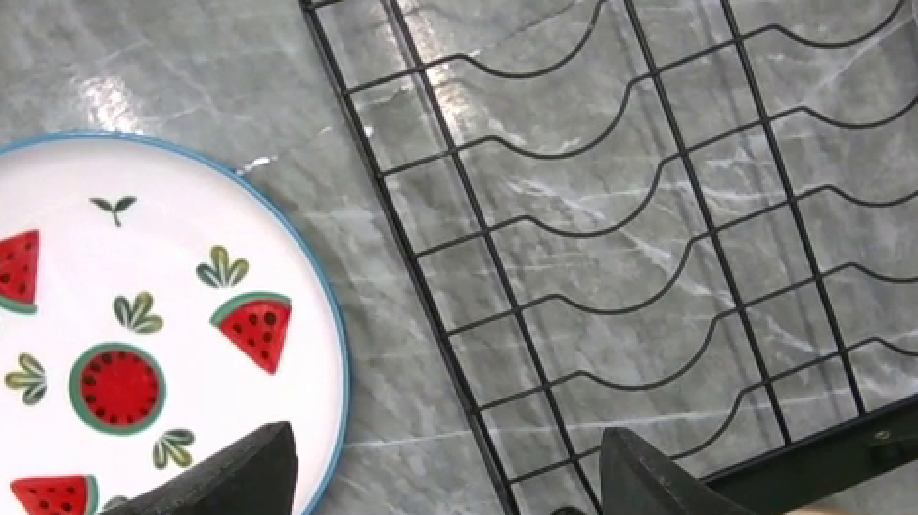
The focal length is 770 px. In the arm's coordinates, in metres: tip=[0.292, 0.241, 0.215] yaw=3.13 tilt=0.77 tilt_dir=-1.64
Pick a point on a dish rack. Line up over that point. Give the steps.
Dish rack: at (858, 304)
Spot straight below the gripper: (438, 347)
Gap right in the image ≈ 0.197 m
Gap up in the image ≈ 0.015 m
Image right, in the arm's axes = (cos(yaw), sin(yaw)) = (cos(3.13), sin(3.13)) = (-1.000, 0.012)
Image up, in the arm's axes = (-sin(yaw), cos(yaw)) = (-0.012, -1.000)
Move = gap right × image right + gap up × image up = 0.197 × (-1.000, 0.012) + 0.015 × (-0.012, -1.000) = (-0.197, -0.013) m
Goal = tip + move = (0.292, 0.241) + (-0.197, -0.013) = (0.095, 0.228) m
Length of the move = √((-0.197)² + (-0.013)²) = 0.197 m
Lined up already (within 0.02 m)? 0.197 ≥ 0.02, so no
